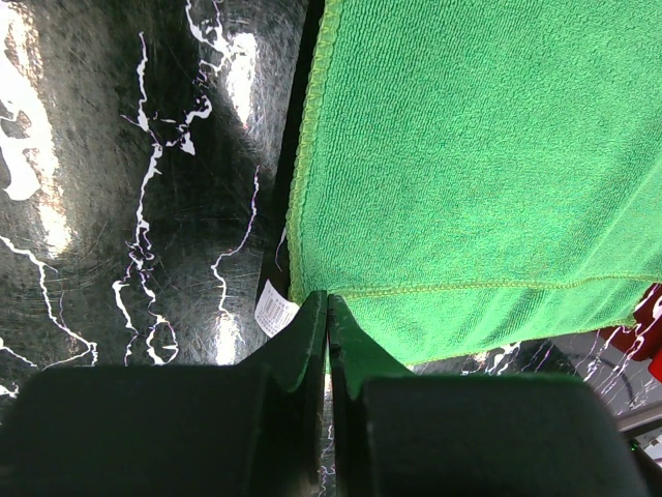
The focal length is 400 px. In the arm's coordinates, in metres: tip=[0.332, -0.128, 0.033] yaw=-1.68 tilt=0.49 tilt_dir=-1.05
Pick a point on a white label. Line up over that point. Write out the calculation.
White label: at (271, 309)
Where the gripper would land: (312, 281)
Offset right in the picture ≈ -0.017 m
Offset up in the picture ≈ -0.012 m
Picture right, in the arm's axes = (cos(yaw), sin(yaw)) = (cos(-1.68), sin(-1.68)) = (-0.109, -0.994)
Picture up, in the arm's axes = (-sin(yaw), cos(yaw)) = (0.994, -0.109)
Move = offset right × picture right + offset up × picture up = -0.017 × (-0.109, -0.994) + (-0.012) × (0.994, -0.109) = (-0.010, 0.018) m
Goal = tip + move = (0.332, -0.128) + (-0.010, 0.018) = (0.322, -0.110) m
Length of the move = √((-0.010)² + 0.018²) = 0.021 m
Lined up before the move (within 0.02 m)? 0.021 ≥ 0.02, so no
